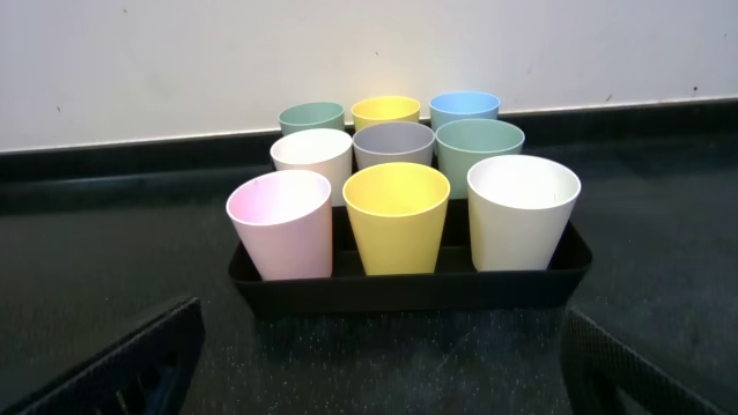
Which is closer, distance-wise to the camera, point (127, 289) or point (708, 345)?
point (708, 345)

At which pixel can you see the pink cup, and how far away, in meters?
(282, 225), 0.242 meters

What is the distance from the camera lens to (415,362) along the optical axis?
0.822 ft

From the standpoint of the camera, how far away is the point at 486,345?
25.8cm

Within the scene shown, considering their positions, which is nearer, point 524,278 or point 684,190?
point 524,278

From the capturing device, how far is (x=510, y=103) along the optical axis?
0.466m

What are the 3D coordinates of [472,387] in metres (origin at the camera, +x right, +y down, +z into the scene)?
(0.064, 0.112, 0.233)

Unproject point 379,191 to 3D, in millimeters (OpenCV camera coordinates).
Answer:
(9, -13, 302)

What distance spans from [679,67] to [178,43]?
594 millimetres

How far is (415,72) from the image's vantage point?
447mm

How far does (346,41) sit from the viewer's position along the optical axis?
431 mm

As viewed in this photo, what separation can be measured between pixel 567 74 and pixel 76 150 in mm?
634

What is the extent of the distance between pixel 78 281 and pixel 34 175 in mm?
276

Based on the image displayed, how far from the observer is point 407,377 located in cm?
24.2

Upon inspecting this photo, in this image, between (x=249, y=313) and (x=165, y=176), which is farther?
(x=165, y=176)

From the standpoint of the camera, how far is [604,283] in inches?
11.59

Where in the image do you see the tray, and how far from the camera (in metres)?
(403, 293), 0.273 metres

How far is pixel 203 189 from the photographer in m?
0.470

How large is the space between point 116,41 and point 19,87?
146mm
